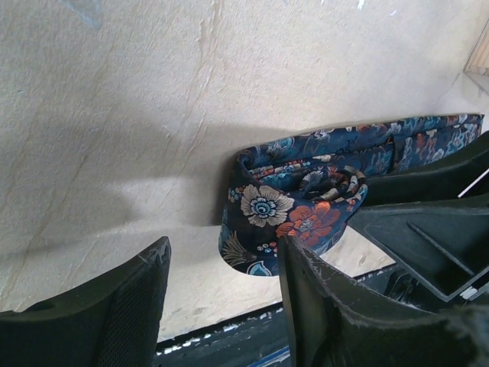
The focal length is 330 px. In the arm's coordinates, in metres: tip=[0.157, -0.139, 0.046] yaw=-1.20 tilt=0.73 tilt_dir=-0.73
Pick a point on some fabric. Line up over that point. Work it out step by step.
Fabric: at (309, 173)
Spot straight below the gripper: (187, 205)
Offset right in the image ≈ 0.068 m
Offset up in the image ≈ 0.007 m
Image right, in the arm's axes = (cos(yaw), sin(yaw)) = (cos(-1.20), sin(-1.20)) = (0.362, -0.932)
Image up, in the arm's axes = (-sin(yaw), cos(yaw)) = (0.932, 0.362)
Move = offset right * image right + offset up * image up = 0.068 * (0.362, -0.932) + 0.007 * (0.932, 0.362) = (0.031, -0.061) m
New position = tip + move = (0.157, -0.139) + (0.031, -0.061) = (0.188, -0.200) m
Distance to move = sqrt(0.031^2 + (-0.061)^2) = 0.068 m
Lined up already (within 0.02 m)? 0.068 >= 0.02, so no
